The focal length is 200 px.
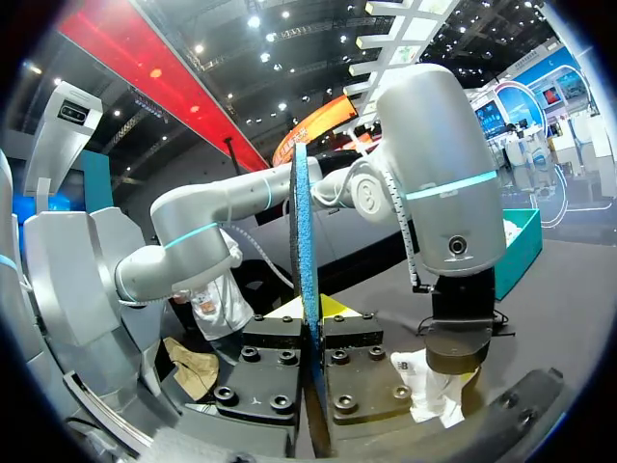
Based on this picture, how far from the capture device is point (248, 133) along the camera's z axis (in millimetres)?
6065

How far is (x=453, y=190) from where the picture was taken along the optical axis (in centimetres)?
12.4

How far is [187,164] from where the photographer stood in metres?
5.662

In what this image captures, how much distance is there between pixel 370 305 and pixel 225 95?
606.9cm

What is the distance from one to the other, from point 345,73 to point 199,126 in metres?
4.677

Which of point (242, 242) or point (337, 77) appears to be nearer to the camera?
point (242, 242)

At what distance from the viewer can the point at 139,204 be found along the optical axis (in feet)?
17.245

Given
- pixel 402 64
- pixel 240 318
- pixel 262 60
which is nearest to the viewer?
pixel 240 318

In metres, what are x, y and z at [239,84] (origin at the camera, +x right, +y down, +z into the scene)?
(-2.000, -3.746, 4.385)

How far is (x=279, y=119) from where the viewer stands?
605.9cm

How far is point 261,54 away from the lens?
12.261 ft

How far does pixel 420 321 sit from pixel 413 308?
86mm

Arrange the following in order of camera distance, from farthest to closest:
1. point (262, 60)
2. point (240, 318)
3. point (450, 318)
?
point (262, 60)
point (240, 318)
point (450, 318)

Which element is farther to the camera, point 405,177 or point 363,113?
point 363,113

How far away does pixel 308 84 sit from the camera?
5152mm

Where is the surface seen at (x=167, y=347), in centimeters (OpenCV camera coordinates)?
(-130.8, 112.5, 122.1)

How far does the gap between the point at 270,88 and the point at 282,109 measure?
958 millimetres

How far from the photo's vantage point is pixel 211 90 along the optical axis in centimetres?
418.5

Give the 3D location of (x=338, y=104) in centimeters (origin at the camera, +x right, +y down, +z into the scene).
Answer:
(69.3, -317.5, 485.6)

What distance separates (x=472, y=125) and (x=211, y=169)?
6804mm

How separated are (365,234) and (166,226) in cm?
259.9

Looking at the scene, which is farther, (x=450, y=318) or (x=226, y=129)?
(x=226, y=129)

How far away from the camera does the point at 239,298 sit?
3.884 ft
